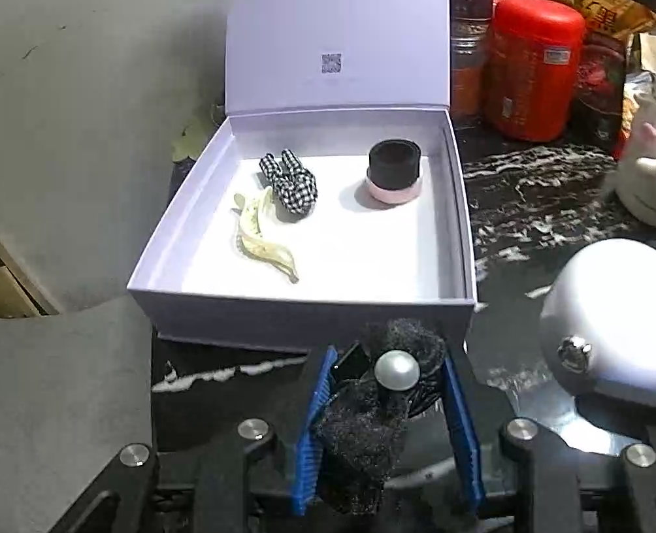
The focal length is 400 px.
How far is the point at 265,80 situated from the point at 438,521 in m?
0.390

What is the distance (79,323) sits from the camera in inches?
26.85

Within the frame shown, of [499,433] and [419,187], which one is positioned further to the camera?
[419,187]

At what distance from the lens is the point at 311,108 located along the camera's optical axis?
0.368 m

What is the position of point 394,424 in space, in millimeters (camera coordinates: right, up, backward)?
(15, -39, -92)

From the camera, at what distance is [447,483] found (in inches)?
7.74

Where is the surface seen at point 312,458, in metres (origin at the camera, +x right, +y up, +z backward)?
(-0.005, -0.042, -0.081)

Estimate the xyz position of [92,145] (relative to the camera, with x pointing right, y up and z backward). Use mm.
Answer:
(-370, 177, -523)

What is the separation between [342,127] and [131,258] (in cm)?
51.6

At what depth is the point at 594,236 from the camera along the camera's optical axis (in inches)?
11.56

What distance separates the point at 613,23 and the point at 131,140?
2.130ft

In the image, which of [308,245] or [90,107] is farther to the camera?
[90,107]

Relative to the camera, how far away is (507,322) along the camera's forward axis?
0.844 ft

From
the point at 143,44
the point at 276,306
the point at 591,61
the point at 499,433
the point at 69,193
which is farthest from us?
the point at 69,193

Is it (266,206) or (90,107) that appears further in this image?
(90,107)

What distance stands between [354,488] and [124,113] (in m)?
0.581

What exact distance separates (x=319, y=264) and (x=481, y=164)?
7.84 inches

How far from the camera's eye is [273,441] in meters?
0.077

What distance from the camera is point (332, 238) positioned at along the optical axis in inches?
12.94

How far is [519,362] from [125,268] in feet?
2.306

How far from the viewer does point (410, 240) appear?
1.040ft

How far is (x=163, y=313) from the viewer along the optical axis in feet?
0.851

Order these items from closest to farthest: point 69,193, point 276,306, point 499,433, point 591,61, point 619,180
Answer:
point 499,433 < point 276,306 < point 619,180 < point 591,61 < point 69,193
